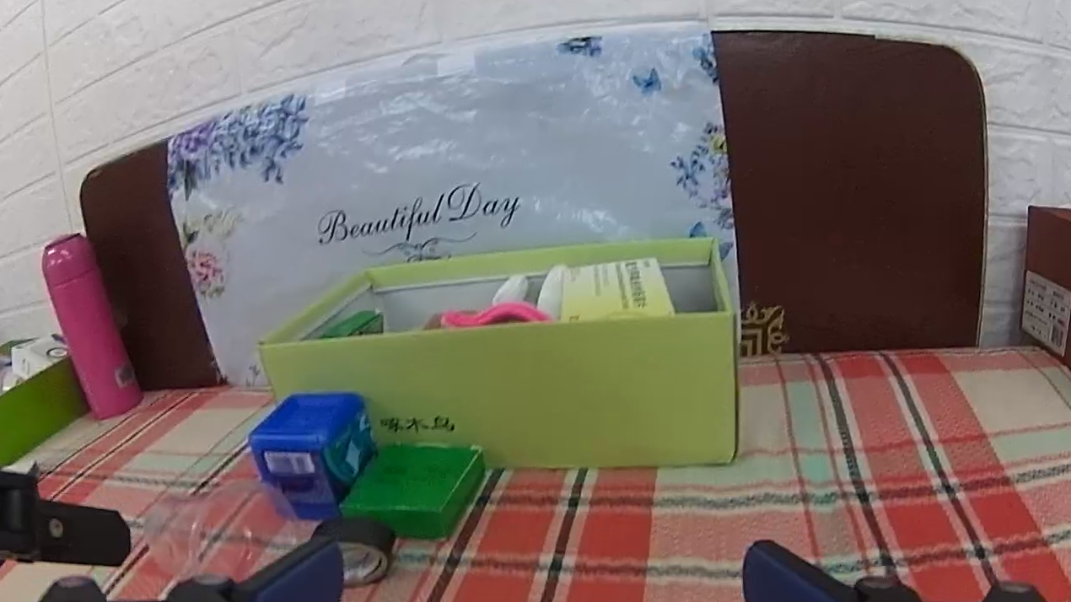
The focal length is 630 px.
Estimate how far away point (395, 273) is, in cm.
49.4
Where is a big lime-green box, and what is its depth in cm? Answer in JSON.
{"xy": [602, 394], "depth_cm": 32.8}
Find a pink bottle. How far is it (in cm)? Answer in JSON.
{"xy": [72, 276], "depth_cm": 49.8}
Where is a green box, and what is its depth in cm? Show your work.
Position in the image: (414, 489)
Endpoints: (351, 489), (475, 494)
Size in the image = sqrt((475 - 351)^2 + (494 - 489)^2) = 124 px
Real size ≈ 6.8 cm
Depth = focal length * real size / size in the image = 630 * 6.8 / 124 = 34.5 cm
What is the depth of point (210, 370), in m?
0.583
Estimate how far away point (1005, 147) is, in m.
0.377
